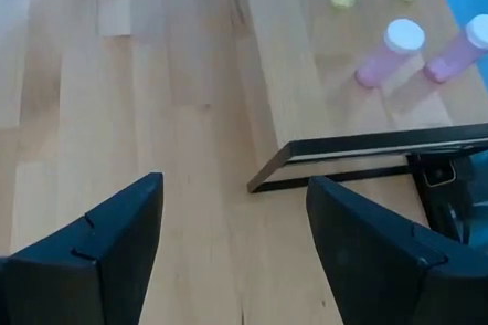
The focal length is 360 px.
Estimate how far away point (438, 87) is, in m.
0.312
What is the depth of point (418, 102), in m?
0.306
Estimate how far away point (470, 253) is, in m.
0.061
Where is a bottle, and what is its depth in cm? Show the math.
Pixel: (481, 37)
Opposite edges: (455, 37), (474, 60)
Size in the image = sqrt((474 - 455)^2 + (60 - 37)^2) = 30 px
Real size ≈ 2.3 cm
Depth = focal length * real size / size in the image = 360 * 2.3 / 30 = 27.6 cm
